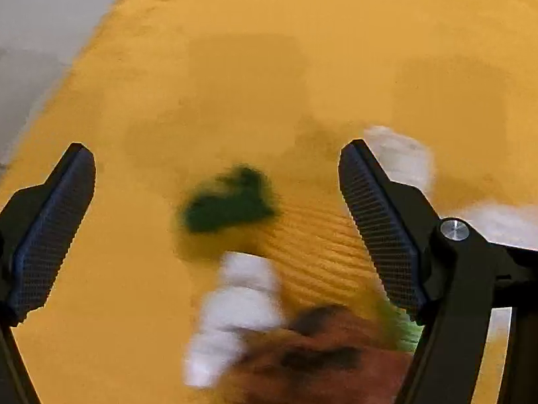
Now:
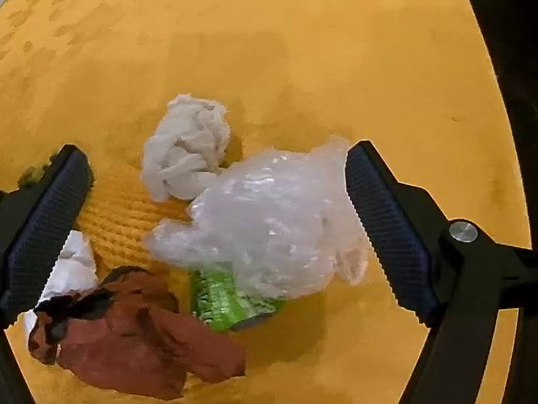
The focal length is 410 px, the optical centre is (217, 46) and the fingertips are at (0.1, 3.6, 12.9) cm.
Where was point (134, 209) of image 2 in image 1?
[334, 242]
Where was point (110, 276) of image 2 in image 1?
[313, 314]
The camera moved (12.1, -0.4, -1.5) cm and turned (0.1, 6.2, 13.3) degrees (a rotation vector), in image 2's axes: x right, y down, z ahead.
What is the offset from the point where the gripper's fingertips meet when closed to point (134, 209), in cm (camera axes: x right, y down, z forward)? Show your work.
Same point in image 1: (334, 242)
Lens distortion: too large to triangulate
Depth by eye ≈ 23.5 cm
Right of the camera ≈ -5.2 cm
Down from the camera ≈ 10.0 cm
Offset = (right, down, depth) - fingertips = (-5.2, 10.0, 23.5) - (0.1, 3.6, 12.9) = (-5.3, 6.4, 10.6) cm
Between the fingers? no
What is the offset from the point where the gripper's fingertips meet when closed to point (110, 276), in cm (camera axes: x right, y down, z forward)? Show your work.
Same point in image 1: (313, 314)
Lens distortion: too large to triangulate
Depth by eye ≈ 19.7 cm
Right of the camera ≈ -6.0 cm
Down from the camera ≈ 12.8 cm
Offset = (right, down, depth) - fingertips = (-6.0, 12.8, 19.7) - (0.1, 3.6, 12.9) = (-6.1, 9.2, 6.8) cm
Between the fingers? no
